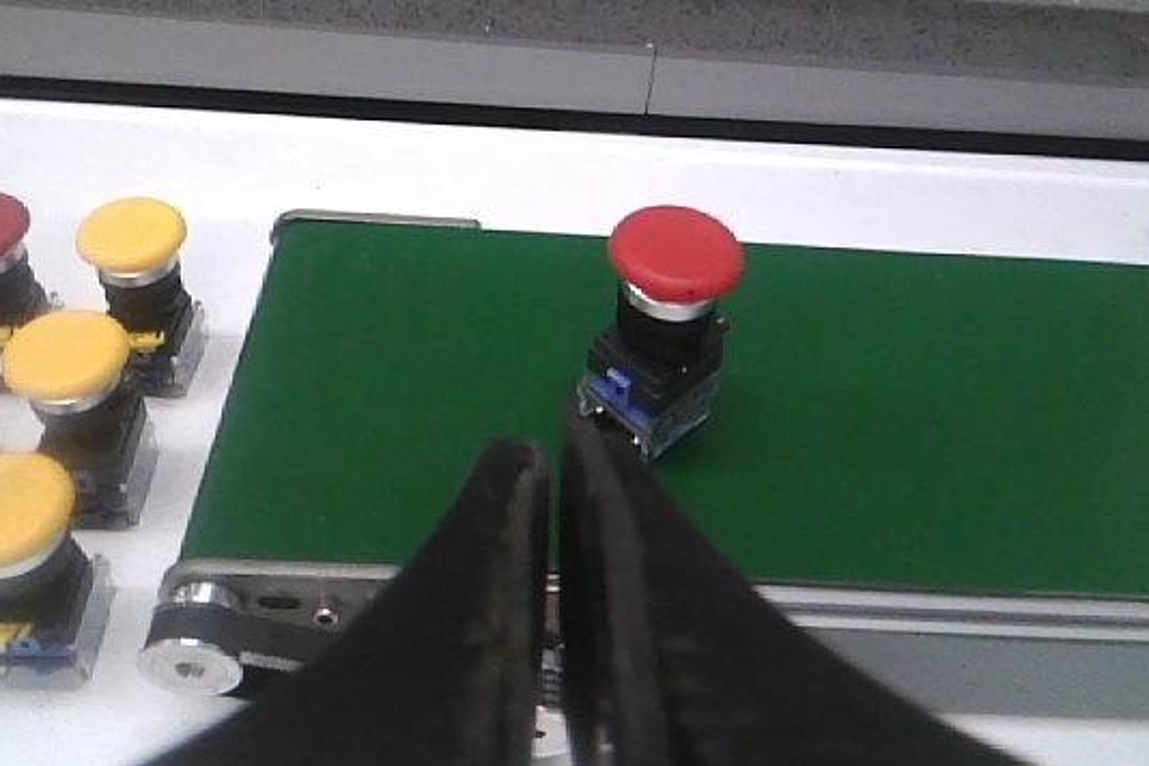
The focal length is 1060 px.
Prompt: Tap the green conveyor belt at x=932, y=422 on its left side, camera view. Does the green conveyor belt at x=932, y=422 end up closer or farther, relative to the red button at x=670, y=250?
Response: farther

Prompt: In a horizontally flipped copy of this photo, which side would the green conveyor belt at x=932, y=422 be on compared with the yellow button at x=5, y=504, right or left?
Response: left

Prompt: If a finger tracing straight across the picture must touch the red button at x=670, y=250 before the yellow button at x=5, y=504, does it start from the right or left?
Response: right

